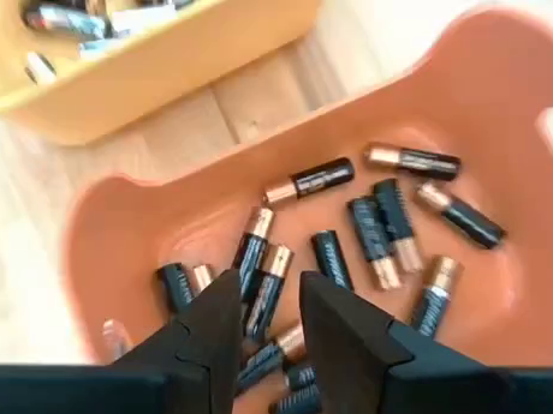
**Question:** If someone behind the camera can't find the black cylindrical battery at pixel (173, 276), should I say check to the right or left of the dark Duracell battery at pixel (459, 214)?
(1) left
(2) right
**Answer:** 1

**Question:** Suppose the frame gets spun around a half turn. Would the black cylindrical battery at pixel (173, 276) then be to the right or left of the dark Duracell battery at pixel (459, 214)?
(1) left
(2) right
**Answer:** 2

